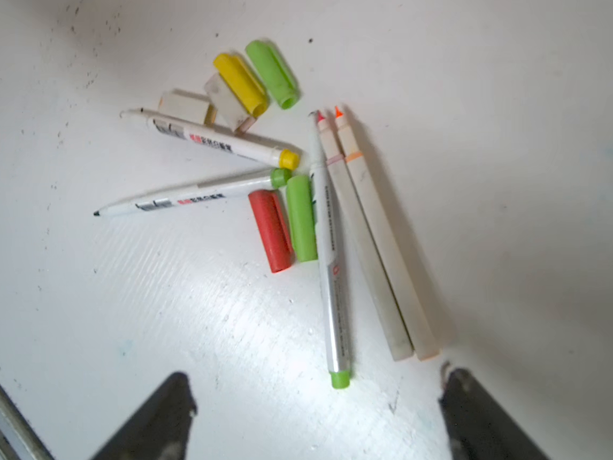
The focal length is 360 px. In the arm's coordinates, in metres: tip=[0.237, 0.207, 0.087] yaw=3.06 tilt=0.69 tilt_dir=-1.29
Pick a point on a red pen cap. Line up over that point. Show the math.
Red pen cap: pixel (275, 237)
Where the gripper would land: (364, 326)
Error right in the image ≈ -0.045 m
Error up in the image ≈ 0.042 m
Image right, in the arm's axes = (cos(yaw), sin(yaw)) = (cos(3.06), sin(3.06)) = (-0.997, 0.082)
Image up, in the arm's axes = (-sin(yaw), cos(yaw)) = (-0.082, -0.997)
Move = error right × image right + error up × image up = -0.045 × (-0.997, 0.082) + 0.042 × (-0.082, -0.997) = (0.041, -0.046) m
Target = tip + move = (0.237, 0.207) + (0.041, -0.046) = (0.278, 0.161) m
Distance to move = √(0.041² + (-0.046)²) = 0.062 m
Lined up before the move (within 0.02 m)? 0.062 ≥ 0.02, so no
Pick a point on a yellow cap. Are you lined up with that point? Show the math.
Yellow cap: pixel (290, 159)
Where the gripper would land: (364, 326)
Error right in the image ≈ -0.037 m
Error up in the image ≈ 0.080 m
Image right, in the arm's axes = (cos(yaw), sin(yaw)) = (cos(3.06), sin(3.06)) = (-0.997, 0.082)
Image up, in the arm's axes = (-sin(yaw), cos(yaw)) = (-0.082, -0.997)
Move = error right × image right + error up × image up = -0.037 × (-0.997, 0.082) + 0.080 × (-0.082, -0.997) = (0.030, -0.083) m
Target = tip + move = (0.237, 0.207) + (0.030, -0.083) = (0.267, 0.124) m
Distance to move = √(0.030² + (-0.083)²) = 0.088 m
Lined up (within 0.02 m)? 0.088 ≥ 0.02, so no
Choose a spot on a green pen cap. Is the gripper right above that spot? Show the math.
Green pen cap: pixel (279, 81)
Where the gripper would land: (364, 326)
Error right in the image ≈ -0.043 m
Error up in the image ≈ 0.123 m
Image right, in the arm's axes = (cos(yaw), sin(yaw)) = (cos(3.06), sin(3.06)) = (-0.997, 0.082)
Image up, in the arm's axes = (-sin(yaw), cos(yaw)) = (-0.082, -0.997)
Move = error right × image right + error up × image up = -0.043 × (-0.997, 0.082) + 0.123 × (-0.082, -0.997) = (0.033, -0.126) m
Target = tip + move = (0.237, 0.207) + (0.033, -0.126) = (0.270, 0.081) m
Distance to move = √(0.033² + (-0.126)²) = 0.130 m
Lined up (within 0.02 m)? 0.130 ≥ 0.02, so no
